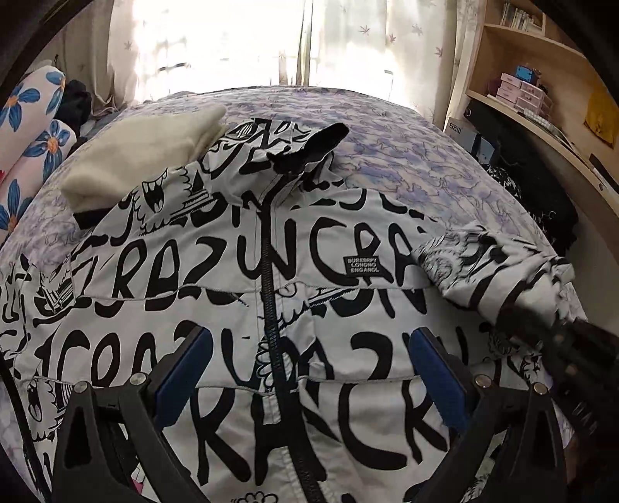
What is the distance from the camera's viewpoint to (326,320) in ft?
0.744

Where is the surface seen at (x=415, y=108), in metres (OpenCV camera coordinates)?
(0.570, -0.814, 0.977)

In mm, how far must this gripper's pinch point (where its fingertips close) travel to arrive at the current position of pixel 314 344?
88

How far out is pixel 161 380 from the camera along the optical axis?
64 millimetres

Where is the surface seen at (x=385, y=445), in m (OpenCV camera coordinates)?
(0.062, 0.146, 0.141)

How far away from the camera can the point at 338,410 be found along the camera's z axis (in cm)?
16.8

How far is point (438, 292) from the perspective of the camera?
0.255m

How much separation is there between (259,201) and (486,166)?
1077 millimetres

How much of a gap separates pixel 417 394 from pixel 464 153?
0.735 metres

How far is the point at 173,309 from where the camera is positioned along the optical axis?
0.208 metres

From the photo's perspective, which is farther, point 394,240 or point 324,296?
point 394,240

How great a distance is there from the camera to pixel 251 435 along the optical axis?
13.4 centimetres

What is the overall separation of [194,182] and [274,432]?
302 mm

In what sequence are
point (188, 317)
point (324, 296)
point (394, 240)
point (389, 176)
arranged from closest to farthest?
point (188, 317), point (324, 296), point (394, 240), point (389, 176)

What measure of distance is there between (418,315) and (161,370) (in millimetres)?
239

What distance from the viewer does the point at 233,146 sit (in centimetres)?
29.9

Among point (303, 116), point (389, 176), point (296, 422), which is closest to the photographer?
point (296, 422)

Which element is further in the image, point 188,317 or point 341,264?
point 341,264

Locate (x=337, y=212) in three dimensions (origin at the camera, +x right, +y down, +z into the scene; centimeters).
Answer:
(4.1, -7.1, 32.9)

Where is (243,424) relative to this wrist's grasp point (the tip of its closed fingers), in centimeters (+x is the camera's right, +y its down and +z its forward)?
(-4.6, 8.2, 0.8)

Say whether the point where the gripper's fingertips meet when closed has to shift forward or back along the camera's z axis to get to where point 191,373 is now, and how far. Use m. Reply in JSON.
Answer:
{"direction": "back", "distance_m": 0.047}

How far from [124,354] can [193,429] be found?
0.361 feet

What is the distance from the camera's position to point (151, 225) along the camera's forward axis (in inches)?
10.15

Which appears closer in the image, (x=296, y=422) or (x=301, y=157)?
(x=296, y=422)

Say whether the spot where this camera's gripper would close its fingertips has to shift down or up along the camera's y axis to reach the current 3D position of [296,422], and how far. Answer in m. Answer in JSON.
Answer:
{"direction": "down", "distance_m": 0.093}

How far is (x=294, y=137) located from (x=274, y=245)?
293 mm

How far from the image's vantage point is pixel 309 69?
35.33 inches
